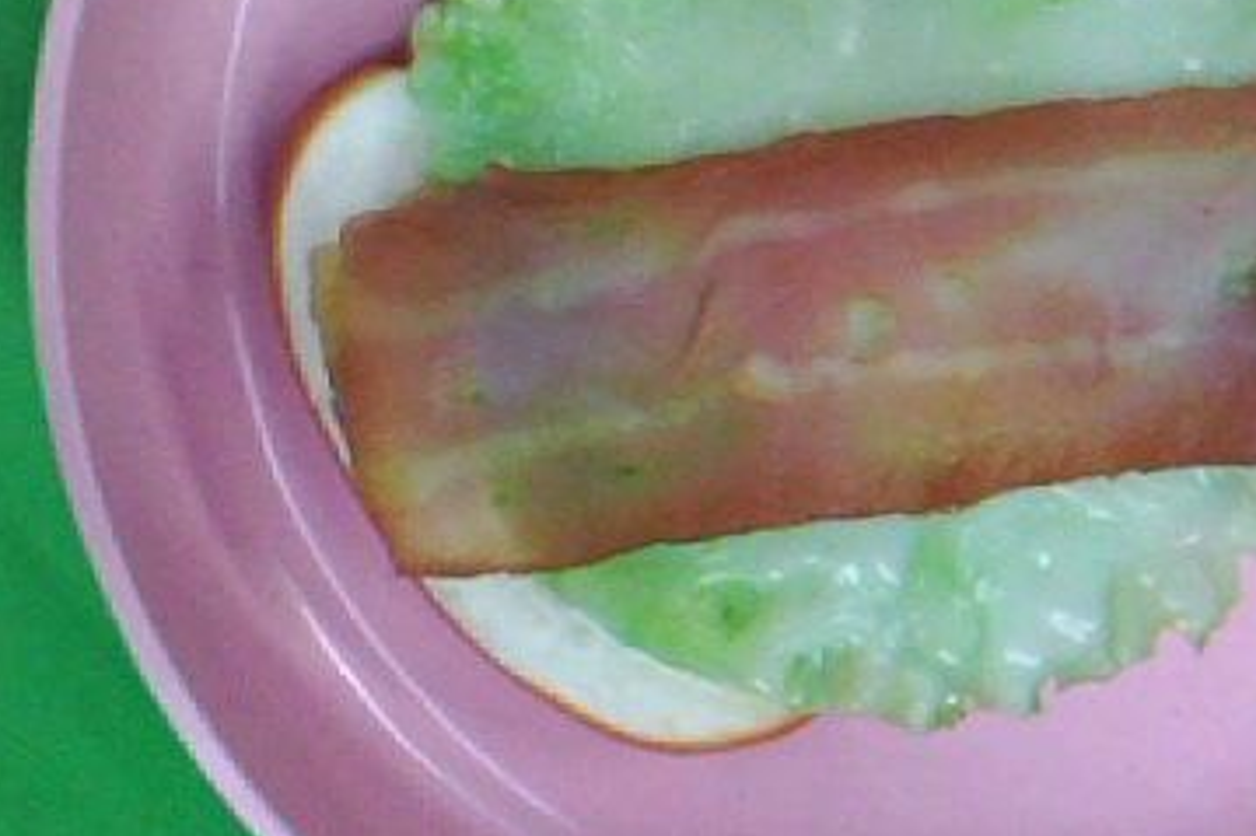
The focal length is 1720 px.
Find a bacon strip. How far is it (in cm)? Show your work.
Position in the image: (925, 313)
Edges: (886, 128), (936, 510)
Apparent size = √((936 − 886)² + (510 − 128)²) = 385 px
Actual size ≈ 4.1 cm
Distance = focal length × actual size / apparent size = 1720 × 4.1 / 385 = 18.3 cm
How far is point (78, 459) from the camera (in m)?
0.190
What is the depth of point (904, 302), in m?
0.180
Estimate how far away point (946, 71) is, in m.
0.193
